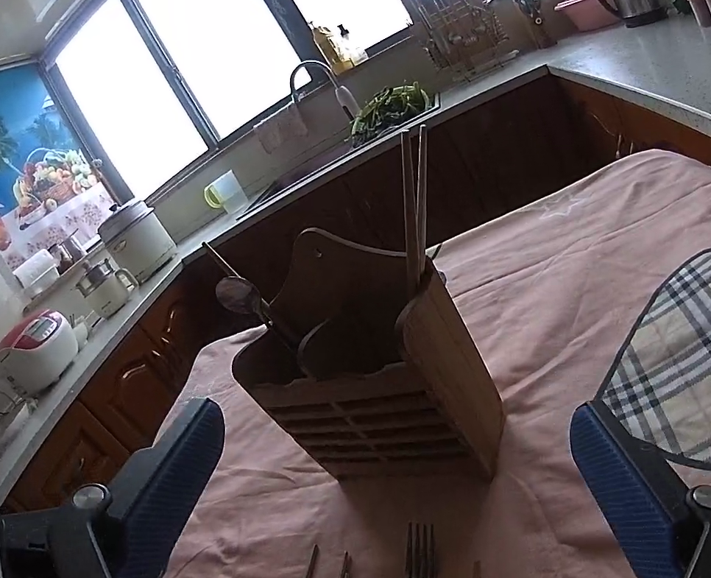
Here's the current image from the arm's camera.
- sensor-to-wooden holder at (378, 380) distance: 25.4 cm
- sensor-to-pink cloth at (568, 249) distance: 43.4 cm
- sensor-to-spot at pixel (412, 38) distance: 157.9 cm
